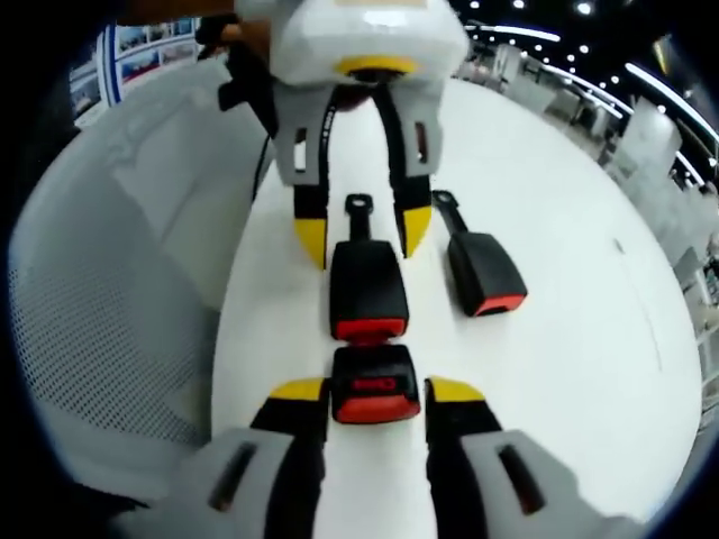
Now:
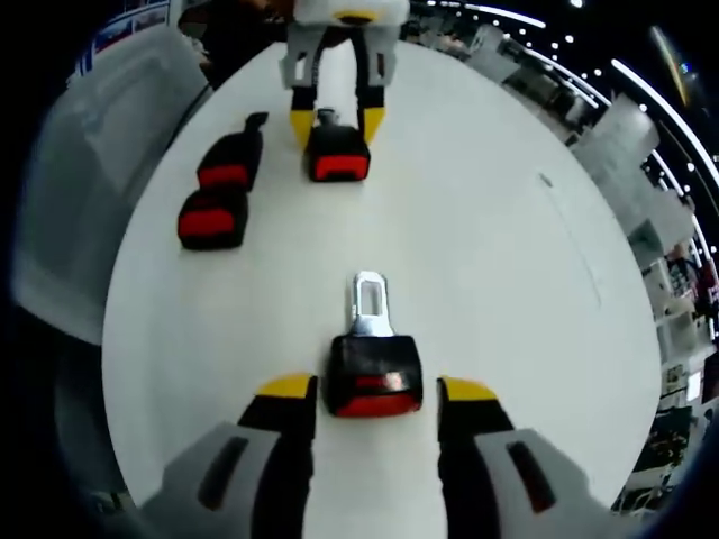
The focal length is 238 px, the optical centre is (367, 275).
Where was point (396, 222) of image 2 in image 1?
[541, 355]
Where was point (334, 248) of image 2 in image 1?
[500, 398]
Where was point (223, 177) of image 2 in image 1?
[374, 327]
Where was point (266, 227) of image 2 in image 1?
hidden
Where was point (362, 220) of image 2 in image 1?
[517, 360]
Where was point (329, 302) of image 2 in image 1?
hidden
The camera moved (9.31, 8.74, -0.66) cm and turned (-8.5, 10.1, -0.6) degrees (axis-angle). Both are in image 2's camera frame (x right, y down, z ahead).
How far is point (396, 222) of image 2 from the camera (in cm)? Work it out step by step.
Match in image 1: (541, 355)
Lens distortion: too large to triangulate
Estimated depth ≈ 19.2 cm
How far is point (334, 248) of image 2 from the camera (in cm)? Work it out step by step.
Match in image 1: (500, 398)
Lens distortion: too large to triangulate
Estimated depth ≈ 16.9 cm
